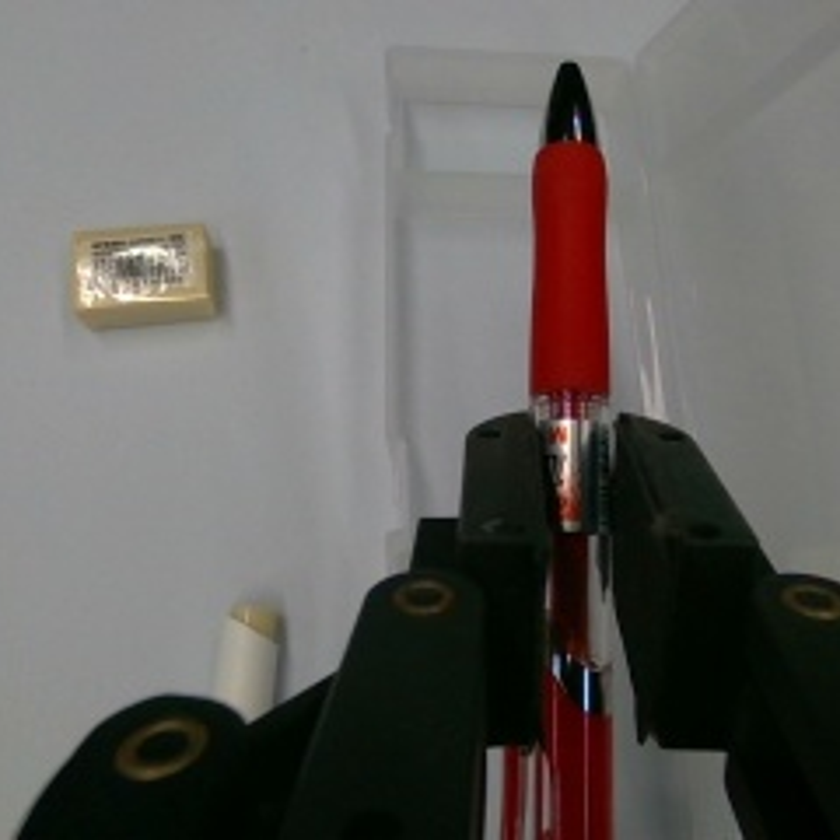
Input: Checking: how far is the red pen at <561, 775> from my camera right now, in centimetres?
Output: 8 centimetres
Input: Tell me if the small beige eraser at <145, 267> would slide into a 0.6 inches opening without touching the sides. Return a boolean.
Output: False
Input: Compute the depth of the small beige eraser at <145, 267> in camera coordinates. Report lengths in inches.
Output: 7 inches
